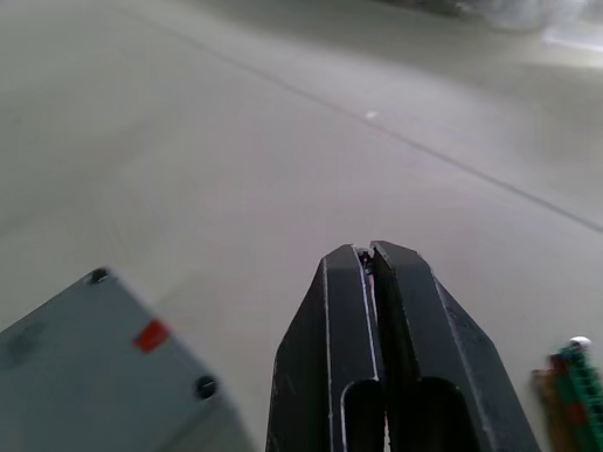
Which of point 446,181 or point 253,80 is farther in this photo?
point 253,80

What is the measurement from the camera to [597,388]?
15.2 cm

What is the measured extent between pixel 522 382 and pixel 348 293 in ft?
0.443

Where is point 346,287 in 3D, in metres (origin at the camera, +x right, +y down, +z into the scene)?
(0.007, 0.010, 0.075)

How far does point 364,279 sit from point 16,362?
12.7 cm

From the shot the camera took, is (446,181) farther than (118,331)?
Yes

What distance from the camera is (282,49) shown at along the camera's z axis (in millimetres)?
415

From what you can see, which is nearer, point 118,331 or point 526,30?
point 118,331

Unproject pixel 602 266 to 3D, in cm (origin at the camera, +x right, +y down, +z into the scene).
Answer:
(14.3, 1.9, 20.8)

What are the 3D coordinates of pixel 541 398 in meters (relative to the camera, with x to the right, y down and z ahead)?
(0.091, 0.065, 0.164)

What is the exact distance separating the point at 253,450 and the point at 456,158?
206 millimetres

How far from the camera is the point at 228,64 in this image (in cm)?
40.8

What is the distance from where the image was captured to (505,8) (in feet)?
1.279

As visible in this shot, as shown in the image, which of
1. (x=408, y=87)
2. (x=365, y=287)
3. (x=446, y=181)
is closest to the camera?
(x=365, y=287)

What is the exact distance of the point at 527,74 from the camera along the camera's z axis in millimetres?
340

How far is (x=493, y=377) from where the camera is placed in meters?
0.061

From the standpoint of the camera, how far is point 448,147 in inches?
11.41

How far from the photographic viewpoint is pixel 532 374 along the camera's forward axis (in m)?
0.172

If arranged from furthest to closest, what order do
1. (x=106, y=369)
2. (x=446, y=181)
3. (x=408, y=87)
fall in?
1. (x=408, y=87)
2. (x=446, y=181)
3. (x=106, y=369)

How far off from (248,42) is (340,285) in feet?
1.339

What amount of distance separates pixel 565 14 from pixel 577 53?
5.0cm

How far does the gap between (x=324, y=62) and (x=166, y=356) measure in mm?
311

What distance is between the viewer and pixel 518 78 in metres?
0.337
